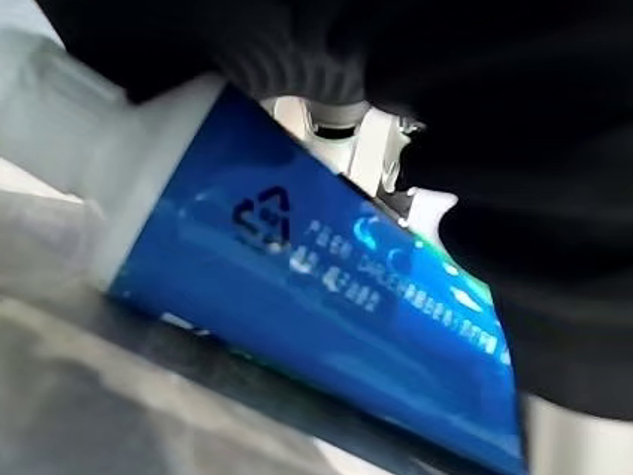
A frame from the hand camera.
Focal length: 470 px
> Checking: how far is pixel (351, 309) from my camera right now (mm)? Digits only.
89
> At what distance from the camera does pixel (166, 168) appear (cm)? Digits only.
7.1
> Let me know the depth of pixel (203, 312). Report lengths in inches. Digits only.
3.0
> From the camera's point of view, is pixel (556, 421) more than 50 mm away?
Yes
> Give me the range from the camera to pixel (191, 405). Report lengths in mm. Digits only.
72
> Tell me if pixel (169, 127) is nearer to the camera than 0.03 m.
No
